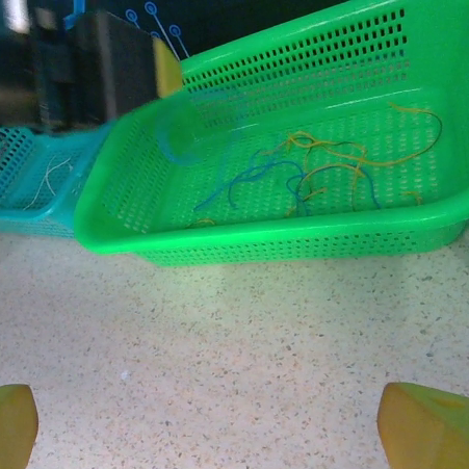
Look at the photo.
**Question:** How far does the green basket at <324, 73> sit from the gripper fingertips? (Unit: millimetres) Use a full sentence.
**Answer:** Distance from the claw tips to the green basket at <324, 73> is estimated at 428 millimetres.

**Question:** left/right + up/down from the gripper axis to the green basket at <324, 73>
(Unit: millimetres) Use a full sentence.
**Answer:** The alignment correction needed for the green basket at <324, 73> in the tool frame is 130 millimetres right and 54 millimetres up.

